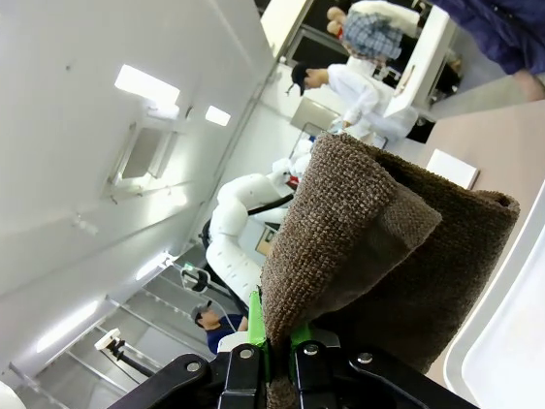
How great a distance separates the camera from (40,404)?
2.118 meters

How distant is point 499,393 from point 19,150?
2.187 m

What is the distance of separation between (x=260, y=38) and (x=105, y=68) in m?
2.975

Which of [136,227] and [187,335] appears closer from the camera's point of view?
[136,227]

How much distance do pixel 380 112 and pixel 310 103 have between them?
133.01 inches

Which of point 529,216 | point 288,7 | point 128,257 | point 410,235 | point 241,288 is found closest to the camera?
point 410,235

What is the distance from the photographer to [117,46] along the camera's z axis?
2.028 m

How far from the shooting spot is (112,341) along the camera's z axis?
692 millimetres

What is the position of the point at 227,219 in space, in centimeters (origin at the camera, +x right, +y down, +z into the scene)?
(-14.0, 4.7, 109.6)

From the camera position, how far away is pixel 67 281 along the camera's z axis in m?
2.700

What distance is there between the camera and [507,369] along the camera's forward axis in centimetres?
33.6

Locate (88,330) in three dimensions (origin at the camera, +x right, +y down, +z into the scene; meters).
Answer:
(-1.937, 1.330, 3.246)

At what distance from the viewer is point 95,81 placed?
2001 millimetres

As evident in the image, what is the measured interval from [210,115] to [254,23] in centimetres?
130.0

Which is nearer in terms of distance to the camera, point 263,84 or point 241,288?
point 241,288

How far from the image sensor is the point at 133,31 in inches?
82.08

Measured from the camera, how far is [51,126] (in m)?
1.797

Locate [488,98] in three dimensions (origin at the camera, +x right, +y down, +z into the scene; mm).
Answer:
(1879, -921, 2598)

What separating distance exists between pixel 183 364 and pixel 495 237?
0.365 feet

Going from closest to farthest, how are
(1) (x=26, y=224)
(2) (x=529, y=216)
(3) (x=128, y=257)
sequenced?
(2) (x=529, y=216) < (1) (x=26, y=224) < (3) (x=128, y=257)

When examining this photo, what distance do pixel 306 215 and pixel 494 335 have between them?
447 mm

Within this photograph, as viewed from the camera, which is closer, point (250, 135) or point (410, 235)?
point (410, 235)

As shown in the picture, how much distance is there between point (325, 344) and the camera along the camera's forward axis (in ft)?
0.342
